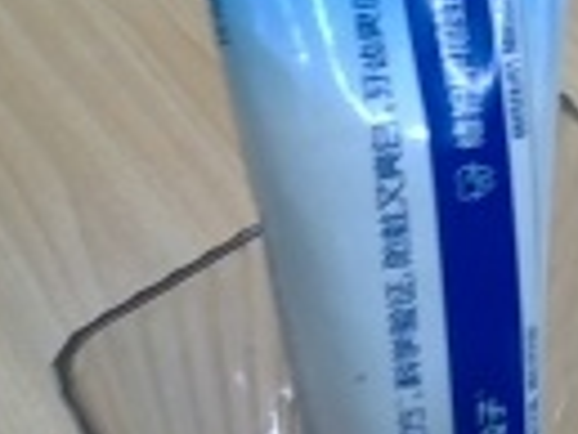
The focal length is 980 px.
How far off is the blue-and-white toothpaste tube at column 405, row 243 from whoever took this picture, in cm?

12.3 cm

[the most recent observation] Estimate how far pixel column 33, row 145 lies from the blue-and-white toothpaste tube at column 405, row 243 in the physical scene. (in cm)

20.5 cm

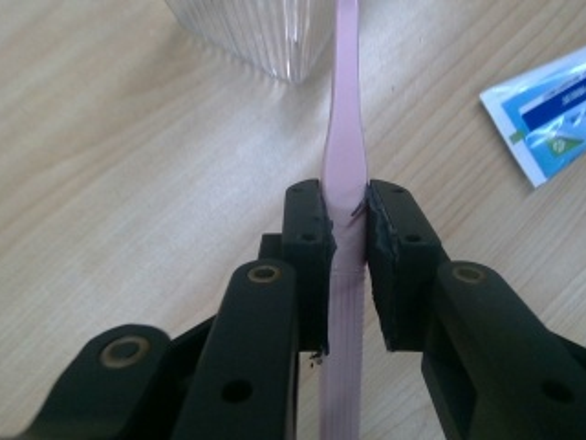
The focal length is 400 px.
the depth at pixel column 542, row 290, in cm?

21.1 cm

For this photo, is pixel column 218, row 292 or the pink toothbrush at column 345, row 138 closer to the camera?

the pink toothbrush at column 345, row 138

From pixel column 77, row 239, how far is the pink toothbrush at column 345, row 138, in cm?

17.8 cm

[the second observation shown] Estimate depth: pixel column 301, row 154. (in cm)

21.8 cm

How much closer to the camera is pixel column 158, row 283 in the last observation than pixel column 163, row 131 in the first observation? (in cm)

9.2 cm

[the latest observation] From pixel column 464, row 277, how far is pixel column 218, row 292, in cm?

16.0 cm

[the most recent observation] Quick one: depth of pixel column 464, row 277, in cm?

7.5 cm

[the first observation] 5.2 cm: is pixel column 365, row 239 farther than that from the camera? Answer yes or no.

yes

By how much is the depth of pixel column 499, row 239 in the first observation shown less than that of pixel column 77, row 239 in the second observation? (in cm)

9.4 cm

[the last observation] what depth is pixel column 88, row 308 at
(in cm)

21.6 cm

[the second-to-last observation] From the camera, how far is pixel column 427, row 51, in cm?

11.8 cm

